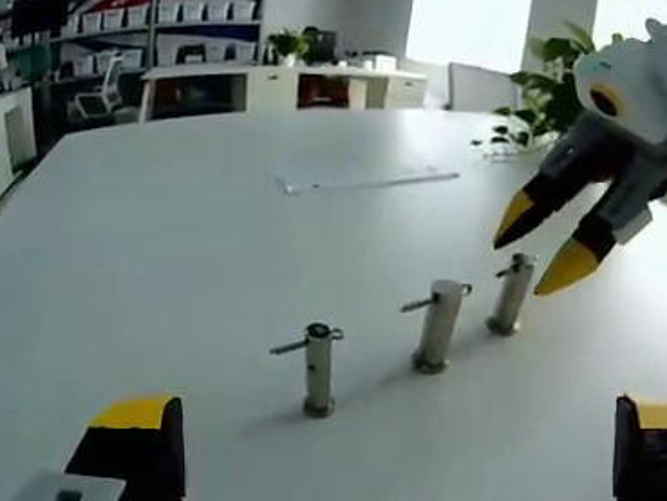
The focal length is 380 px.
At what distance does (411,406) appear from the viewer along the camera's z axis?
22.0 cm

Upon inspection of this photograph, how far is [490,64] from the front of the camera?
9.780 ft

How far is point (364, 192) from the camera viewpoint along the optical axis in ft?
1.707

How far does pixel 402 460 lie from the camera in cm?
18.6

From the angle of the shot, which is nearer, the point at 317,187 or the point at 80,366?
the point at 80,366

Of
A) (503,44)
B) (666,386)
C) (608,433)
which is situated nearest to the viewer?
(608,433)

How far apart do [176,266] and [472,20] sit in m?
3.800

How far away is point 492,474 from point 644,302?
0.944ft

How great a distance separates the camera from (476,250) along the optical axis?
0.393m

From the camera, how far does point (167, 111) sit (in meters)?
3.831

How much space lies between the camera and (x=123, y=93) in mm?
3695

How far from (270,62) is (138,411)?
3.673 meters

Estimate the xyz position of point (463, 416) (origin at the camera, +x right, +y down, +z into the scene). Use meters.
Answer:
(0.077, 0.104, 0.211)

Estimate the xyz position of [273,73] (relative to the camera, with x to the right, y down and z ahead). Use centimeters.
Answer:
(-48.8, -132.9, 267.1)

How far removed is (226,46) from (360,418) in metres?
5.263

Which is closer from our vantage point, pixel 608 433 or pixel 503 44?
pixel 608 433

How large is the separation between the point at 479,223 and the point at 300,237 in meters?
0.225

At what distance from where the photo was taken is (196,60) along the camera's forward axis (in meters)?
4.356

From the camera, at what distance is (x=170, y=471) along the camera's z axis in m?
0.074

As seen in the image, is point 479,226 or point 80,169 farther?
point 80,169

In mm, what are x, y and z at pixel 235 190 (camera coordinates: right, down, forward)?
(-133, -79, 504)

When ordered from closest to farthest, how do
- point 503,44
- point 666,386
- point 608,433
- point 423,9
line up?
point 608,433 < point 666,386 < point 503,44 < point 423,9
